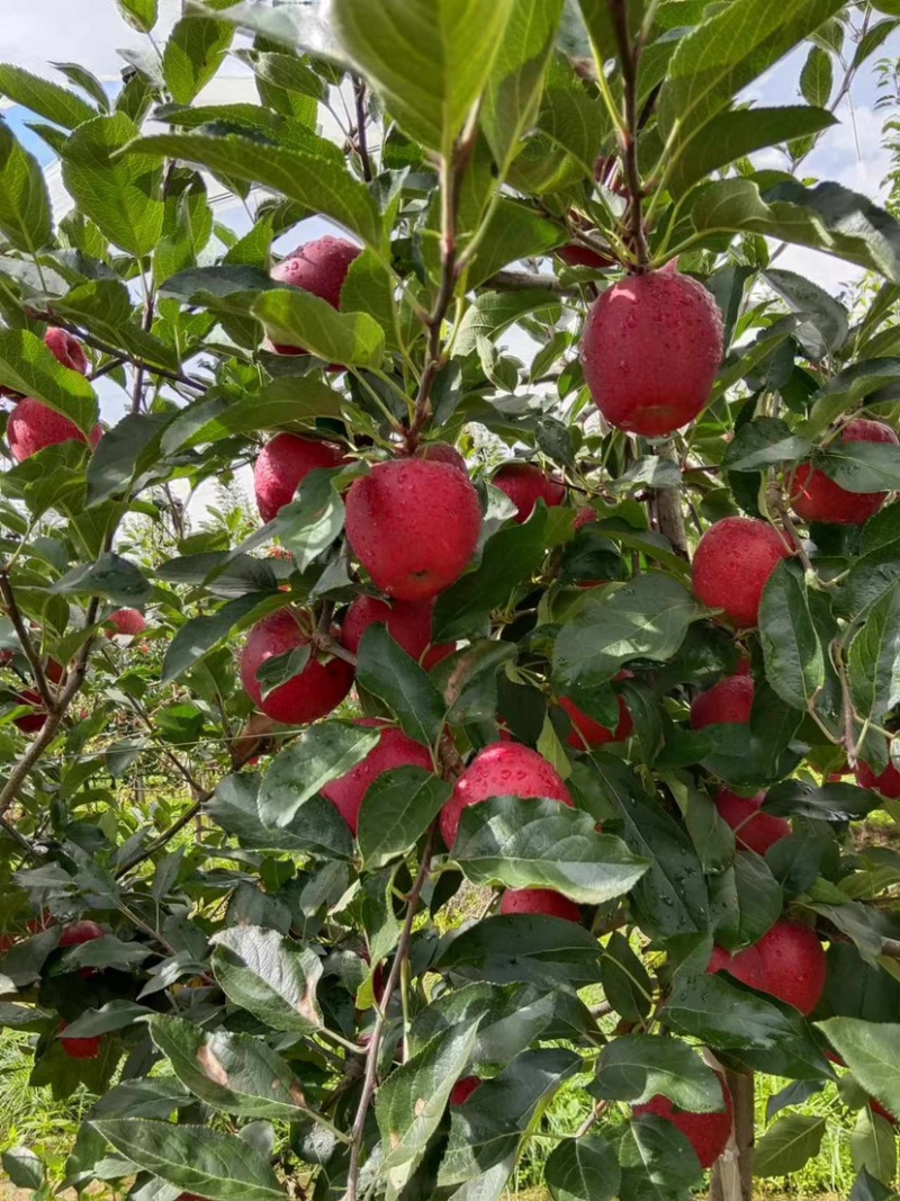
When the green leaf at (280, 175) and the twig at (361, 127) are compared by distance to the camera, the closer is the green leaf.
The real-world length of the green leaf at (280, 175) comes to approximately 98 millimetres.
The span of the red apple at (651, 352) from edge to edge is 78 millimetres.
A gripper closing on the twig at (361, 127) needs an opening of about 5 millimetres.
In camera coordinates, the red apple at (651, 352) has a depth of 721 millimetres.
